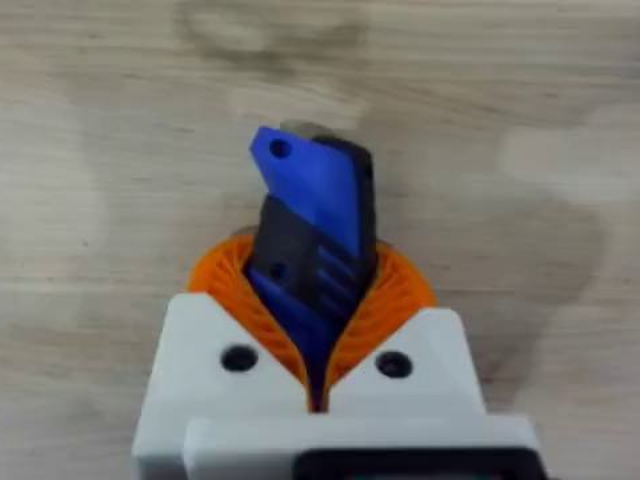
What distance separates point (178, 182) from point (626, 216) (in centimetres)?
18.8

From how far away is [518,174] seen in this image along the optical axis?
0.203m

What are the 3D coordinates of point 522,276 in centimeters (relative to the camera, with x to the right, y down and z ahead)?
(8.6, 1.6, 21.2)

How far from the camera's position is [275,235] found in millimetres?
175

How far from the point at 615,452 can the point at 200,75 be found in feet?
0.817

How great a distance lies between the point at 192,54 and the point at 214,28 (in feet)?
0.043

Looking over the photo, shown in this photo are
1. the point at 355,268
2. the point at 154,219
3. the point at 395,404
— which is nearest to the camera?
the point at 395,404

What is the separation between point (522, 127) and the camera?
20.0 centimetres

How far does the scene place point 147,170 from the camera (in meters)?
0.200

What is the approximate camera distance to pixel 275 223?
0.576ft

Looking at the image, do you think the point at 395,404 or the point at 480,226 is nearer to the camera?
the point at 395,404

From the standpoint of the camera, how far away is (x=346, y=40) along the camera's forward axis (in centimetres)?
19.3

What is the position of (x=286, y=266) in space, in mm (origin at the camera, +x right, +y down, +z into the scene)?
(-12, 9, 173)

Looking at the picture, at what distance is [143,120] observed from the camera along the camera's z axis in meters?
0.196

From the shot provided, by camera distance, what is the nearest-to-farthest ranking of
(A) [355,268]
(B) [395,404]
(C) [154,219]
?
1. (B) [395,404]
2. (A) [355,268]
3. (C) [154,219]

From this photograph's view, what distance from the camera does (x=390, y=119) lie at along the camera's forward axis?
19.8 centimetres

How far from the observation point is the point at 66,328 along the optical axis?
21.2 cm

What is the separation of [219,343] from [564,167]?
0.516ft

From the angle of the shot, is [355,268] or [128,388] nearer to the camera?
[355,268]

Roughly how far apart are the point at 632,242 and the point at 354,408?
16.0 cm

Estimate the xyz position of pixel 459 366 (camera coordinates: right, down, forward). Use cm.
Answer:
(3.7, 3.3, 13.0)

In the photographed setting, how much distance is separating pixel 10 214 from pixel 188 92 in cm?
9.2
